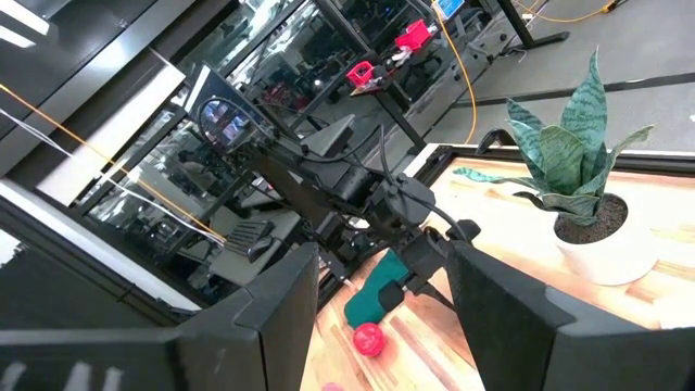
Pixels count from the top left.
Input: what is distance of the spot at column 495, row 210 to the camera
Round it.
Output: Maybe 2 ft.
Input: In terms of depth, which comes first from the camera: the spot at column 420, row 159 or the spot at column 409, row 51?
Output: The closer one is the spot at column 420, row 159.
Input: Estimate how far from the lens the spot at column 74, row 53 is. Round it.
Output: Around 10 ft.
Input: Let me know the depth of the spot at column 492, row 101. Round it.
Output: Looks like 10 ft.
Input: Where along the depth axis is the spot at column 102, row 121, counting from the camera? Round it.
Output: Somewhere near 10 ft.
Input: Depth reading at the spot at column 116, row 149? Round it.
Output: Approximately 10 ft.
